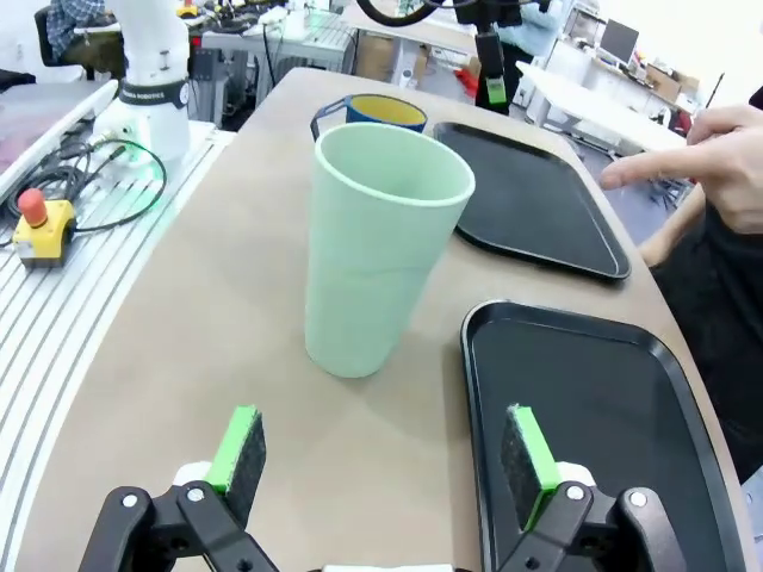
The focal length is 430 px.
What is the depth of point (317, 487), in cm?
24.6
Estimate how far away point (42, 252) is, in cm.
43.8
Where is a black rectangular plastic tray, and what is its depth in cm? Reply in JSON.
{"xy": [608, 393], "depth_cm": 35.0}
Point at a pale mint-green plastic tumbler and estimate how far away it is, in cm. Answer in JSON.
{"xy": [401, 215], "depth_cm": 19.9}
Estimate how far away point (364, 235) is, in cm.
21.0
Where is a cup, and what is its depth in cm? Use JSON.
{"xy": [372, 107], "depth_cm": 39.5}
